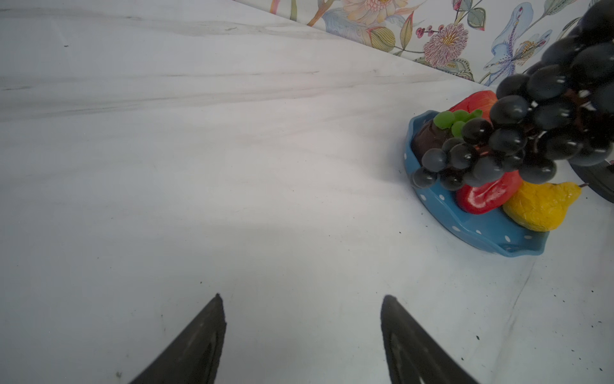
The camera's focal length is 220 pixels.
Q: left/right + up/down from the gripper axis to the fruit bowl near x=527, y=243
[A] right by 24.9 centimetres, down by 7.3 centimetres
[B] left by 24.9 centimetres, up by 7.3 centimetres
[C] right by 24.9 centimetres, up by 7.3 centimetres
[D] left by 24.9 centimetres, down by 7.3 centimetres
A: [A] right by 24.9 centimetres, down by 7.3 centimetres
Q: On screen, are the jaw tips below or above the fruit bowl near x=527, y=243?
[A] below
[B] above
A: [A] below
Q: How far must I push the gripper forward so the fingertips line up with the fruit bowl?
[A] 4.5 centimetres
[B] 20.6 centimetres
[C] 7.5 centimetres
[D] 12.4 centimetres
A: [D] 12.4 centimetres
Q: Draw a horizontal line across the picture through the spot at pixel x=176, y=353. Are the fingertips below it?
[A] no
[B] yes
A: [A] no
